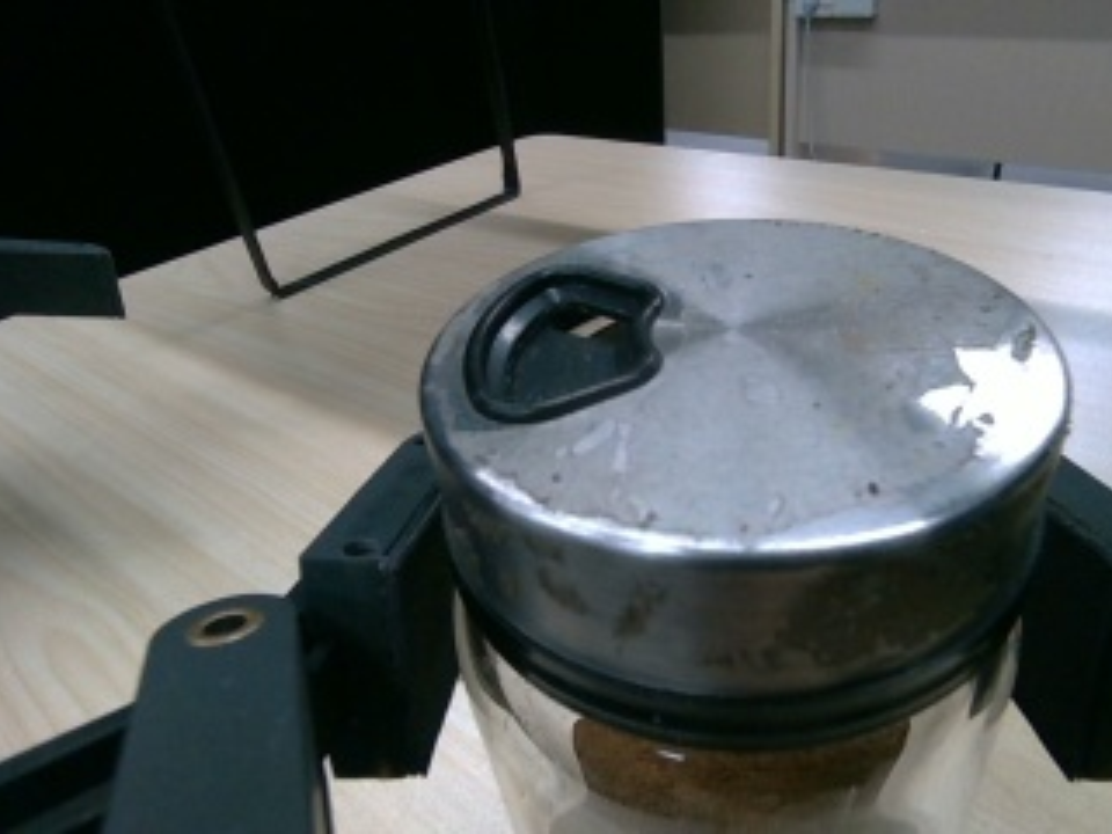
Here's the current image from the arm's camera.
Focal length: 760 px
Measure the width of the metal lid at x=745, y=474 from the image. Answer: 1.9 in
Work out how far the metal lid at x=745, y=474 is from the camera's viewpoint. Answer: 2.3 in
